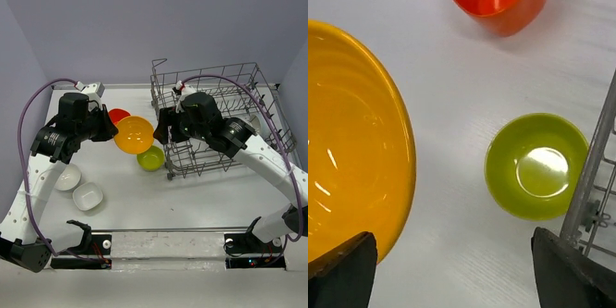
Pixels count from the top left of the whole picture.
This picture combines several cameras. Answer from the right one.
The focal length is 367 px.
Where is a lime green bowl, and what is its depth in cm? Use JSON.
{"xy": [537, 166], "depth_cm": 42.1}
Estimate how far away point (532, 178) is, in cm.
42.2
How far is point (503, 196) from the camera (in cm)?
40.4
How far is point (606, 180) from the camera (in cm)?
38.2
